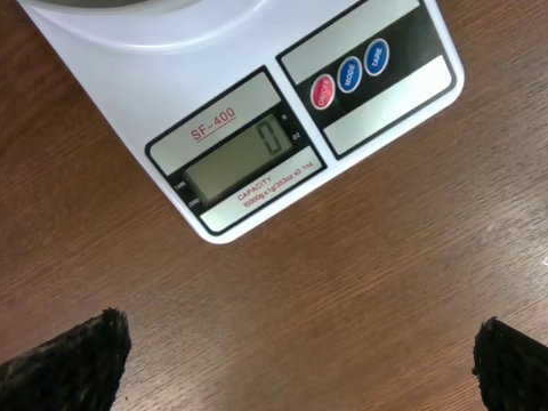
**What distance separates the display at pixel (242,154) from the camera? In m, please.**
0.18 m

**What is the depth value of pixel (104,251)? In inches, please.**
8 in

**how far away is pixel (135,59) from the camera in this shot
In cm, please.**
16 cm

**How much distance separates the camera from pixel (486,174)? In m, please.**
0.19 m

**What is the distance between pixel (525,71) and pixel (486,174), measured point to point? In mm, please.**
56 mm

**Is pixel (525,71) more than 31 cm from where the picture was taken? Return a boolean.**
false

